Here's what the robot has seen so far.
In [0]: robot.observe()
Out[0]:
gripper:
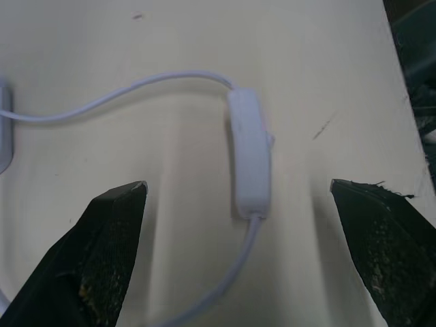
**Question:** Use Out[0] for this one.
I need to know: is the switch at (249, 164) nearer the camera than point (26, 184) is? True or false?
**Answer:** true

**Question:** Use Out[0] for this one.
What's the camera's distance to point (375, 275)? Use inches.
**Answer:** 3.0 inches

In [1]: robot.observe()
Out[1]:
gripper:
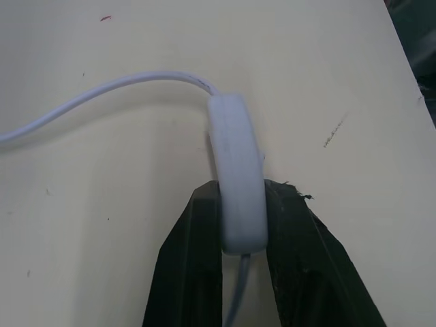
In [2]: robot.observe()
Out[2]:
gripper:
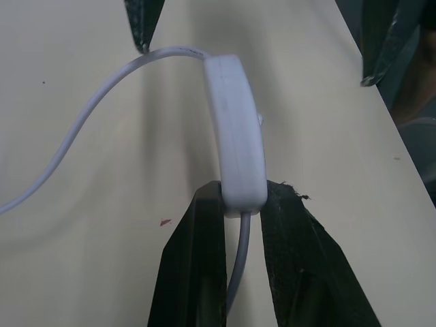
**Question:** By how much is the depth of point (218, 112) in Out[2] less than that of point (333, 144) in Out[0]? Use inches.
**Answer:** 2.1 inches

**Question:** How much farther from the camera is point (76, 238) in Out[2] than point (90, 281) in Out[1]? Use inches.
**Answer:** 2.1 inches

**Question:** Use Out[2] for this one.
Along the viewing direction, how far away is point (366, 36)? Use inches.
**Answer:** 3.9 inches

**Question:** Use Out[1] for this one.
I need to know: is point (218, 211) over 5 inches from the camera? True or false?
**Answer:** false

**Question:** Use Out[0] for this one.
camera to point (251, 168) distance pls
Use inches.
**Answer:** 4.3 inches

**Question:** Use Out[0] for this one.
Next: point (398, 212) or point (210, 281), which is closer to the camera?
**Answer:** point (398, 212)

